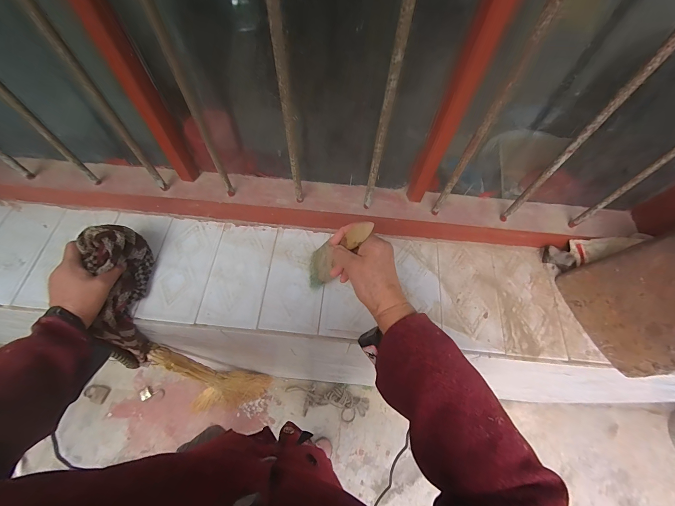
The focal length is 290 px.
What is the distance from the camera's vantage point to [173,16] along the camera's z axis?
0.312m

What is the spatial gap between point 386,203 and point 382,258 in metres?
0.188

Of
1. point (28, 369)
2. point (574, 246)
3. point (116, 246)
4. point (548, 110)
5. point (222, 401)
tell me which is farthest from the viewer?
point (222, 401)

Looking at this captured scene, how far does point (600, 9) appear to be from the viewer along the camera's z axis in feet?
1.705

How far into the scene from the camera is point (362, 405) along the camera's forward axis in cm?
125.9

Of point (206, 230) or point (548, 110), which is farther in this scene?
point (548, 110)

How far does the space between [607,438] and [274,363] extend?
1343 mm

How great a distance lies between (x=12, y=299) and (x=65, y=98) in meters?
0.357

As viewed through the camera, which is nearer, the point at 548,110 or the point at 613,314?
the point at 613,314

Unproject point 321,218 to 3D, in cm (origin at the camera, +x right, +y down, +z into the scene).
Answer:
(-2.7, -5.9, 50.1)

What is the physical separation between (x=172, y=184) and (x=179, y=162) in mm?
51

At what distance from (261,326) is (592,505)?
1545mm

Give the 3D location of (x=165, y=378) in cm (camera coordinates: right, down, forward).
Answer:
(-77.0, 56.4, 129.8)

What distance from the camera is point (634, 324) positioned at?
0.405m

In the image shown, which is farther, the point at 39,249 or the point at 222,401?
the point at 222,401

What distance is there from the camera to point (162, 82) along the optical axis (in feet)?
1.302

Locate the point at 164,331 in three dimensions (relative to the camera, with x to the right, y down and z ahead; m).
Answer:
(-0.286, 0.130, 0.480)

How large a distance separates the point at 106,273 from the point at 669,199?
867 millimetres

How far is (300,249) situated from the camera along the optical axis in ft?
1.694

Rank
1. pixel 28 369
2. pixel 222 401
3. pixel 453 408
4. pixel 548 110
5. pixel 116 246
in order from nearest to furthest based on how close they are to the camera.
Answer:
1. pixel 453 408
2. pixel 28 369
3. pixel 116 246
4. pixel 548 110
5. pixel 222 401

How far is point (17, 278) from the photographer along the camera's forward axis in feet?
1.548

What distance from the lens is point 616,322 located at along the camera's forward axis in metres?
0.424

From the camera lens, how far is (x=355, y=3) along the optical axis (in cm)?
28.9
